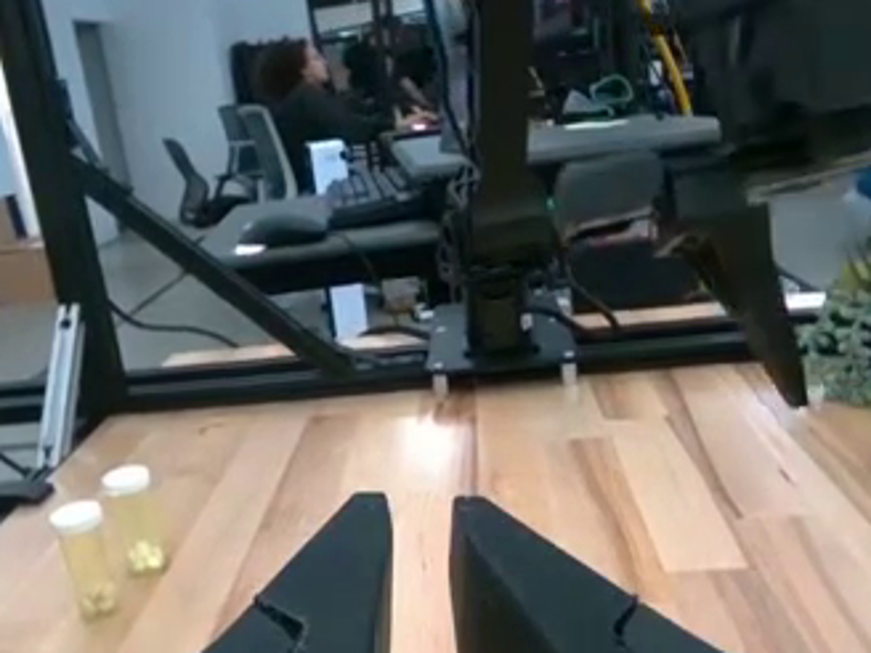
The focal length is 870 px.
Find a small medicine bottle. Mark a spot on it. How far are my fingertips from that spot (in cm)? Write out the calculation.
Where the fingertips would meet: at (431, 526), depth: about 10.9 cm
Small medicine bottle: at (126, 481), depth: about 50.3 cm
Ahead = object depth - fingertip depth = 50.3 - 10.9 = 39.4 cm
Right of the fingertips: about -14.0 cm
Down from the fingertips: about 4.1 cm
Straight-line distance = sqrt(ahead^2 + right^2 + down^2) = sqrt(39.4^2 + (-14.0)^2 + 4.1^2) = 42.0 cm
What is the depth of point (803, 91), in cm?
25.6
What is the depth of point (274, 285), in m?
1.140
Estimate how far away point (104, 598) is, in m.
0.476
